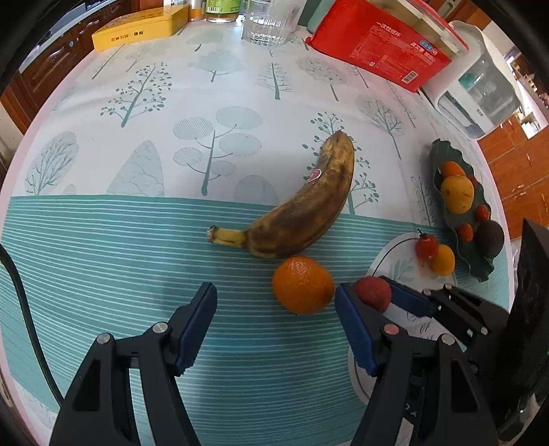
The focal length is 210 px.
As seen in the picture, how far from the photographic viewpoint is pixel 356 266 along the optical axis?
0.169 meters

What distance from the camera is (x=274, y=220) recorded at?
0.438ft

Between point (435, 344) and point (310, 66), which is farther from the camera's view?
point (310, 66)

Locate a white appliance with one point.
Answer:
(480, 92)

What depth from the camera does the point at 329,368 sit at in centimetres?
14.0

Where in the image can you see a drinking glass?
(268,20)

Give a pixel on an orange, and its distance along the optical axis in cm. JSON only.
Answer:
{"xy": [303, 284], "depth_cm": 11.9}

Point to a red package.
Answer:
(381, 51)

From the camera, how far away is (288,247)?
0.440 feet

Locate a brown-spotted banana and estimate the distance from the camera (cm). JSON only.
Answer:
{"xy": [302, 213], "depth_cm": 13.4}

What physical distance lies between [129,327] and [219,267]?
0.275 feet

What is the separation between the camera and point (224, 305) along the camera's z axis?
13.7cm

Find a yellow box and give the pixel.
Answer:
[137, 27]

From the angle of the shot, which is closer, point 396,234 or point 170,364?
point 170,364

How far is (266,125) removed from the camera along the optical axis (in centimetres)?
18.7

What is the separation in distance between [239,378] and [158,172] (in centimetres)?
17.1

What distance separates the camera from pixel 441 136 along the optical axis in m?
0.305

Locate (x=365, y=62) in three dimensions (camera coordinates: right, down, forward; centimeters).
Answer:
(17.6, -32.4, 27.6)

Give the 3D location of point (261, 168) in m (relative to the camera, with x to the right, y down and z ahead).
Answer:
(-0.010, -0.054, 0.172)

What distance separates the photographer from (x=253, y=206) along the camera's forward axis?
16.1 centimetres

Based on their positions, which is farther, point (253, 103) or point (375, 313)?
point (253, 103)

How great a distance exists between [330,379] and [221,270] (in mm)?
126

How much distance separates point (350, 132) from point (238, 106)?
0.129m
